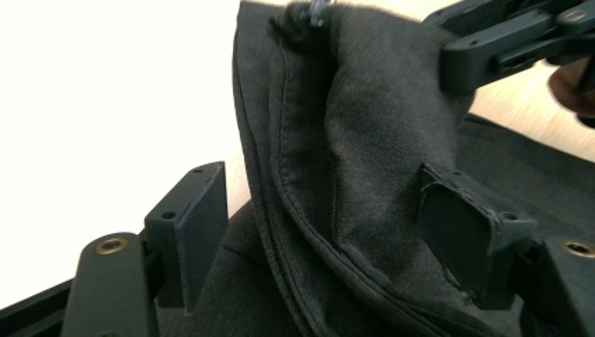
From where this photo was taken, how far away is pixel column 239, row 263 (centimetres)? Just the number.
14.0
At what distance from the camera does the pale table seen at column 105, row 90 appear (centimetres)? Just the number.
19.8
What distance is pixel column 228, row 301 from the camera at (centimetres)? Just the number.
12.6
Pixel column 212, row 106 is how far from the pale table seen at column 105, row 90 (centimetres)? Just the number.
6.8
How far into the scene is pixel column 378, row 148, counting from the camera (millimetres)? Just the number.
98
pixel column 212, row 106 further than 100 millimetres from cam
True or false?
True.
